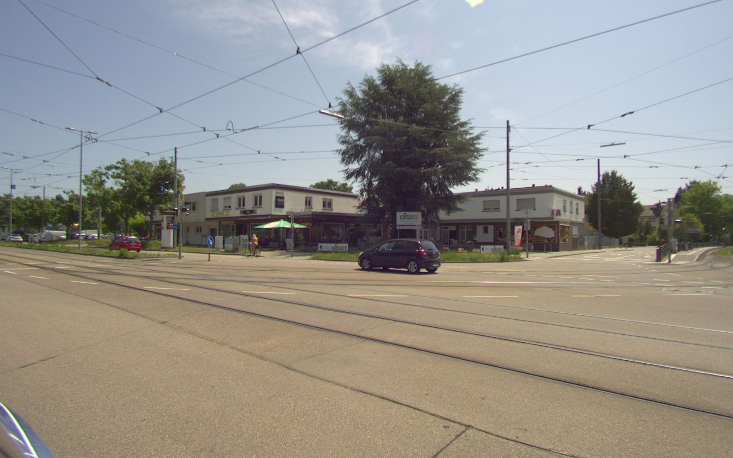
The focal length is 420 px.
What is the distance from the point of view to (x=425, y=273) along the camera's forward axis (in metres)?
17.9

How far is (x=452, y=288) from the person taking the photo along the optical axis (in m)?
12.1

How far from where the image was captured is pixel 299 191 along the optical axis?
47048 mm

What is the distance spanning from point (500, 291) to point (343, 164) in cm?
3353

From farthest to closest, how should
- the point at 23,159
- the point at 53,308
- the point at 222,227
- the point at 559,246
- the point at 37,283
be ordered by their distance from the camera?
the point at 222,227 > the point at 559,246 > the point at 23,159 > the point at 37,283 > the point at 53,308

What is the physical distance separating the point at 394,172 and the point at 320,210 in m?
15.5

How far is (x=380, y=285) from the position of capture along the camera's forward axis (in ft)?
42.9

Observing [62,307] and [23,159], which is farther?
[23,159]

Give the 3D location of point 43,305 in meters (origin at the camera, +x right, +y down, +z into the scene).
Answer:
(-6.50, 1.49, 8.12)

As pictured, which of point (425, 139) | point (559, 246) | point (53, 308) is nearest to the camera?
point (53, 308)

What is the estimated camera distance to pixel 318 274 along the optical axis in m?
16.8

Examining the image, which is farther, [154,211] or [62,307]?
[154,211]

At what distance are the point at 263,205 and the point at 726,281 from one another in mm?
38307

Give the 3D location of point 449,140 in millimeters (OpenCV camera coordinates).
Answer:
(7284, -7631, 36986)

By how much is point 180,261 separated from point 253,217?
879 inches

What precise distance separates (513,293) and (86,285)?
1209cm

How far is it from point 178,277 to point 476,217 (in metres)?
42.8

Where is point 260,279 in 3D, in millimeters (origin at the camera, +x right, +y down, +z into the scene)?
(-3767, 1719, 14563)

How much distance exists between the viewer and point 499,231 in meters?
52.8

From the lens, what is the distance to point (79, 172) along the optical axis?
112 feet

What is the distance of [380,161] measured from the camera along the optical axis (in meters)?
41.1

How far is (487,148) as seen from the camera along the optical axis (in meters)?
39.9

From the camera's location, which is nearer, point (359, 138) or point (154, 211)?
point (359, 138)
